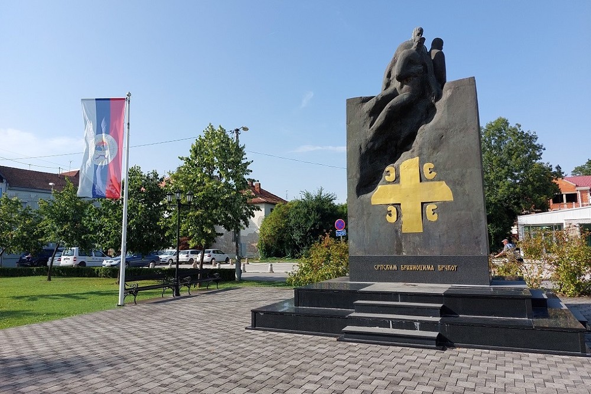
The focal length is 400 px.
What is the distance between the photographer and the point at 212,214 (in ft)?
63.3

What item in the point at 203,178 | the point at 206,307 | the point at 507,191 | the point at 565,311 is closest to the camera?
the point at 565,311

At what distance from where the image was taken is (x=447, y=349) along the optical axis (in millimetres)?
6160

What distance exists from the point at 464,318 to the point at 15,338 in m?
8.54

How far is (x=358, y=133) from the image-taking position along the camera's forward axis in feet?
31.5

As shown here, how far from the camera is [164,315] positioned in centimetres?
1052

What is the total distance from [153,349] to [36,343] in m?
2.55

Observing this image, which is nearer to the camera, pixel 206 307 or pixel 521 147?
pixel 206 307

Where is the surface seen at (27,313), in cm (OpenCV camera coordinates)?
(-761, 332, 1137)

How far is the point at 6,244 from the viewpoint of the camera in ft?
89.4

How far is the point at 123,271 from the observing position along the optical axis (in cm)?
1263

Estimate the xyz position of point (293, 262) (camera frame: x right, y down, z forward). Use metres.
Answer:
(-0.19, 6.02, 36.75)

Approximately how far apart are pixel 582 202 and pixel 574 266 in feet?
187

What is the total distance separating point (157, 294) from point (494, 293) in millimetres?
12657

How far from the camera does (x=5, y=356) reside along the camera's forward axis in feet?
21.5

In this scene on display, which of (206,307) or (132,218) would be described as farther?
(132,218)

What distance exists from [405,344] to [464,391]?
1892mm

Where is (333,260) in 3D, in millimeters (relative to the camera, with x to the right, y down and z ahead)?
(1413, 2343, 14844)

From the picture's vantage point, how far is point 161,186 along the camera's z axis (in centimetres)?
2291

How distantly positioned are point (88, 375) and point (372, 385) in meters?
3.75

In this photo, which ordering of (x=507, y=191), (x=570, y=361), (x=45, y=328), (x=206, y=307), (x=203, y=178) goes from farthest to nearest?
(x=507, y=191) > (x=203, y=178) > (x=206, y=307) > (x=45, y=328) > (x=570, y=361)

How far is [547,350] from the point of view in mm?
5809
